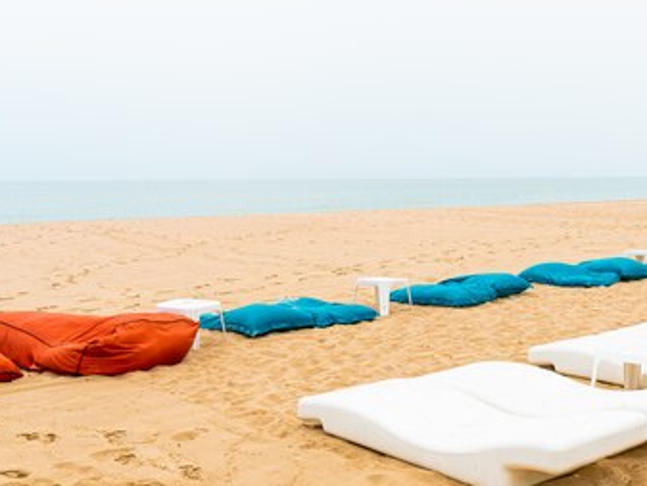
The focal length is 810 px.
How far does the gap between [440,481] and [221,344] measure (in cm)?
348

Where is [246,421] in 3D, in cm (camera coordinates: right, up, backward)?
(-44, -102, -464)

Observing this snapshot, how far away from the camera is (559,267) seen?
10069mm

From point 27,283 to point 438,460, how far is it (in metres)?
9.26

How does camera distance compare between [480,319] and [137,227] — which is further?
[137,227]

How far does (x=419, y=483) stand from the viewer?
362 centimetres

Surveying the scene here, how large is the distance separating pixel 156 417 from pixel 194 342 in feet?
6.31

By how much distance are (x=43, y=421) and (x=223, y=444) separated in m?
1.18

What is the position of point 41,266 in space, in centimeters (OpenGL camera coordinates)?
(-485, -40, -1388)

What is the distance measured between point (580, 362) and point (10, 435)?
3.50 m

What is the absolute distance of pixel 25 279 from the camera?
39.5 feet

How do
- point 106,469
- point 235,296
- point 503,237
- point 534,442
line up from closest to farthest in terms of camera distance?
1. point 534,442
2. point 106,469
3. point 235,296
4. point 503,237

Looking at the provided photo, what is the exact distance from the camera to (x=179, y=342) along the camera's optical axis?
6.08m

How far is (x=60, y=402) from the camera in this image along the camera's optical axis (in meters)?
5.11

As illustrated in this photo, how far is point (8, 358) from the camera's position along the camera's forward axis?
235 inches

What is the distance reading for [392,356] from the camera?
6.33m

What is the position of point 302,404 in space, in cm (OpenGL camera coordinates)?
(-12, -88, -443)

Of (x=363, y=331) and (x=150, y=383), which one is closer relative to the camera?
(x=150, y=383)

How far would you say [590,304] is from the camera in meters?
8.51

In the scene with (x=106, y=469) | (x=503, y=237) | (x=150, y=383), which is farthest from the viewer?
(x=503, y=237)

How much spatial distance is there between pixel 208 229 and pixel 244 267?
9.75 m

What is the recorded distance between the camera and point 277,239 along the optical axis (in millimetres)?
18931

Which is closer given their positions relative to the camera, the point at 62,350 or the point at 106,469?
the point at 106,469
